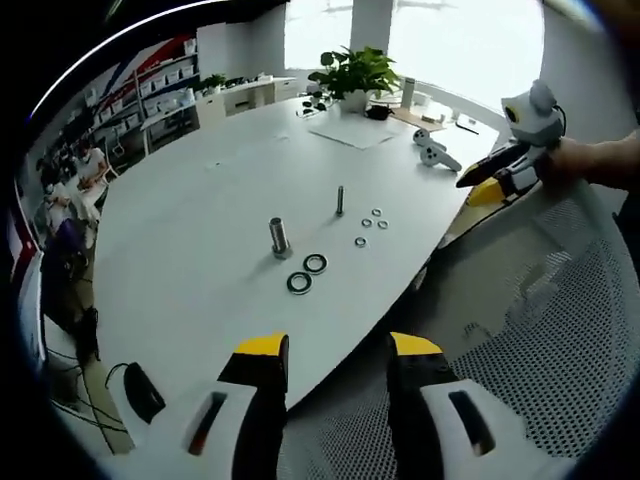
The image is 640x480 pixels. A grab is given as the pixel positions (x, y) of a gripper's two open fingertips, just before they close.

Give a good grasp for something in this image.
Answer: [[267, 237], [292, 237]]

